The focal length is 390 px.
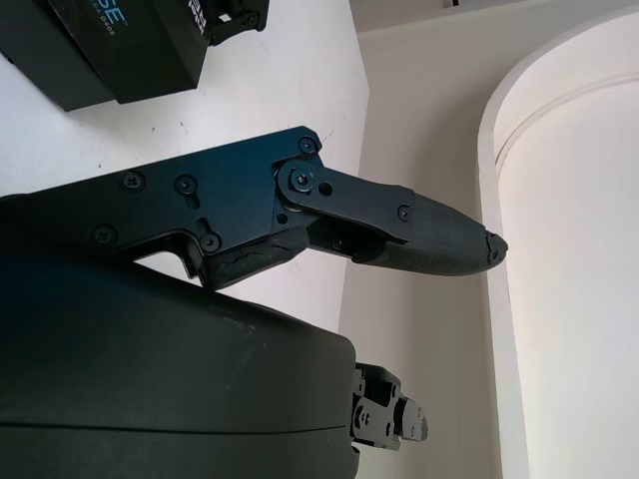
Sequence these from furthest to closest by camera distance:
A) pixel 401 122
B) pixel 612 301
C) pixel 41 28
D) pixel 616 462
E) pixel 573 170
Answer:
pixel 401 122 → pixel 573 170 → pixel 612 301 → pixel 616 462 → pixel 41 28

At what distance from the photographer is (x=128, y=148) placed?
0.784ft

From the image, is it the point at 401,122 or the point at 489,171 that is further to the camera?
the point at 401,122

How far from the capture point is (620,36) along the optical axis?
0.93 metres

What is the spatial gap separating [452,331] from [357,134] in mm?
460

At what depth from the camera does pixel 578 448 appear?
0.67m

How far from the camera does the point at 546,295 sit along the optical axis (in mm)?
801

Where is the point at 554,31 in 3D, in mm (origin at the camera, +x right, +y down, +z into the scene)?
(674, -622, 1156)

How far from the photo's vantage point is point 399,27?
4.432ft

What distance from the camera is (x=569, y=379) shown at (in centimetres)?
72.1

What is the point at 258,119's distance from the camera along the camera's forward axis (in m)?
0.39

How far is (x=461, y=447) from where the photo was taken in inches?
29.00

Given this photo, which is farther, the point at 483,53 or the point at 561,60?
the point at 483,53

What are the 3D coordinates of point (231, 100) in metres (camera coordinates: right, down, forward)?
(-0.086, -0.124, 0.347)

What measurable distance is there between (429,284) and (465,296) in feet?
0.27

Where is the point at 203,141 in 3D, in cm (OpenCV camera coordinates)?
(-9.9, -7.9, 31.0)

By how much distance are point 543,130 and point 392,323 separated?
63.3 centimetres

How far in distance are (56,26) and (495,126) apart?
2.808 feet

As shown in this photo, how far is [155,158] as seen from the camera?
261 millimetres

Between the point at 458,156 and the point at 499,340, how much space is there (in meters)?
0.55

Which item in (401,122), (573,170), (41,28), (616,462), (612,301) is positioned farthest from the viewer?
(401,122)

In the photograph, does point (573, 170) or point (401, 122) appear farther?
point (401, 122)

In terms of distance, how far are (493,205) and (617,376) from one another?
37.9cm
